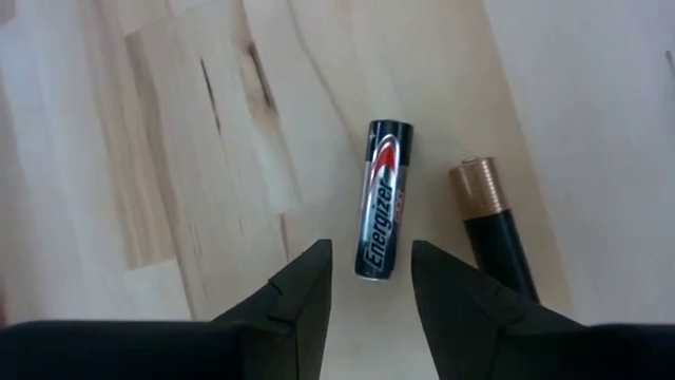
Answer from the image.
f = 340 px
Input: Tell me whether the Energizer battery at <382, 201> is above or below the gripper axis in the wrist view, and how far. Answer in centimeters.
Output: 1.8 centimetres up
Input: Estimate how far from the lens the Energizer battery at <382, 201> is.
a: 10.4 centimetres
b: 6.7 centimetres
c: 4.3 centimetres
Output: a
